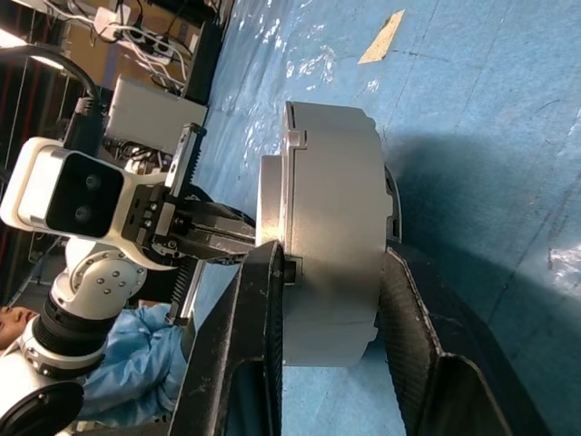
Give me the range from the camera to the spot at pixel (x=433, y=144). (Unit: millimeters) 129 mm
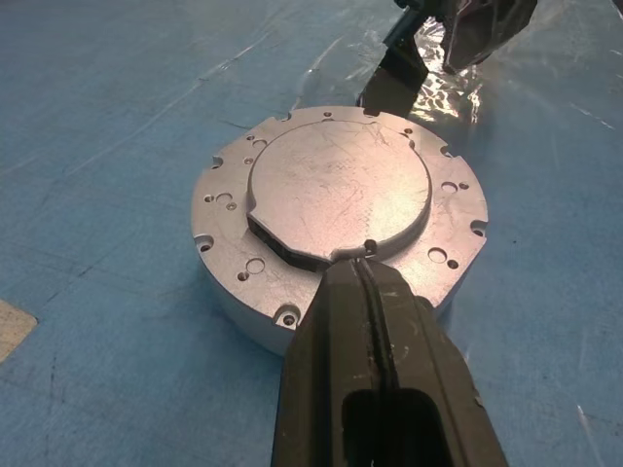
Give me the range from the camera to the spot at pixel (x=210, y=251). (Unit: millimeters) 116 mm
